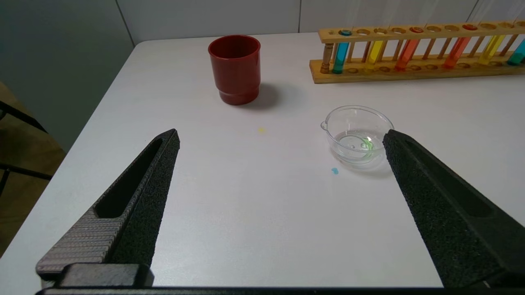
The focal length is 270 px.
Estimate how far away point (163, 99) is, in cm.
46.8
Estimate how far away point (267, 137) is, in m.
0.39
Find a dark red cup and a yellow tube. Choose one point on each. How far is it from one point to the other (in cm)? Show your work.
Dark red cup: pixel (234, 49), depth ≈ 45.1 cm
Yellow tube: pixel (493, 45), depth ≈ 45.9 cm
Difference in the image plane ≈ 45.2 cm
Depth difference = 45.9 − 45.1 = 0.8 cm
Total distance = √(difference in the image plane² + depth difference²) = √(45.2² + 0.8²) = 45.2 cm
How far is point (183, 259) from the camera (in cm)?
27.8
